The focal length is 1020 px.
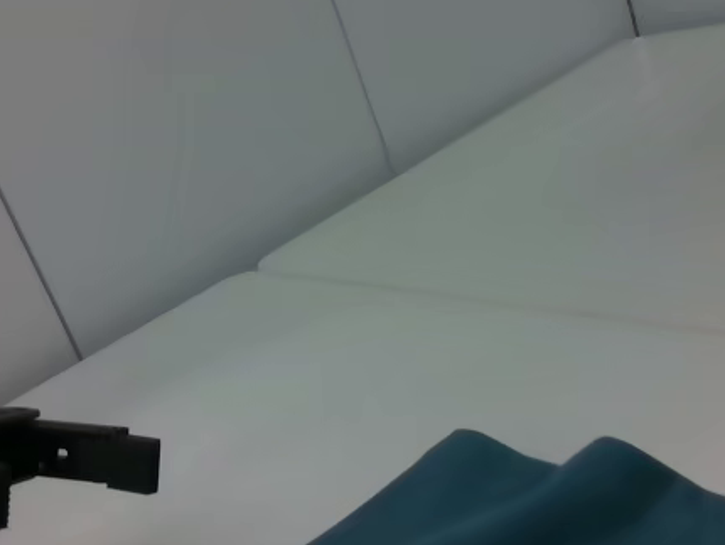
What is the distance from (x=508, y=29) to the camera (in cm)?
115.6

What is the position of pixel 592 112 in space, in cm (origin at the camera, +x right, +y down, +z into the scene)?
(22.9, -16.0, 102.6)

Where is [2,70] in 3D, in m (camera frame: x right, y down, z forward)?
(-0.306, -0.172, 0.855)

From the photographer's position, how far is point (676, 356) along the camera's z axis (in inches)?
21.68

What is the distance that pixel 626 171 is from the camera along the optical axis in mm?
834

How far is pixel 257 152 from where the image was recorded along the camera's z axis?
100.6cm

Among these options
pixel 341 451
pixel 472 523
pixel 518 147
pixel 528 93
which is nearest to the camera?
pixel 472 523

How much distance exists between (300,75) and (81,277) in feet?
0.971

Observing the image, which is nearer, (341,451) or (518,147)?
(341,451)

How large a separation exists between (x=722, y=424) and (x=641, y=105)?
0.562 meters

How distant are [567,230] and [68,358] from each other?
46.9 cm

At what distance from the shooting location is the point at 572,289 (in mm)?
669

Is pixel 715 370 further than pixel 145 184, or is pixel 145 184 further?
pixel 145 184

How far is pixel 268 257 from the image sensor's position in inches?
38.44

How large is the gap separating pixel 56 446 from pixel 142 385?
0.343m

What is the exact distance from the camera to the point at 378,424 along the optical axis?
1.955 feet

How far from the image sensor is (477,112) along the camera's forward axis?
3.782 ft

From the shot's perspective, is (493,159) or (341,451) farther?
(493,159)

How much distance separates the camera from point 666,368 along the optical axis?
543 millimetres

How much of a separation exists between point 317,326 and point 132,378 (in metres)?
0.161

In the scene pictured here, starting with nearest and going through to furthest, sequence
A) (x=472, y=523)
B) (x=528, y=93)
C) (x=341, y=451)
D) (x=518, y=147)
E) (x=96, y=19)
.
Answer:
(x=472, y=523) → (x=341, y=451) → (x=96, y=19) → (x=518, y=147) → (x=528, y=93)

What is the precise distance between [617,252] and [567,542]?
300 mm

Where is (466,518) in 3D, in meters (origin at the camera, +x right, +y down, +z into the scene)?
(0.047, 0.112, 0.474)
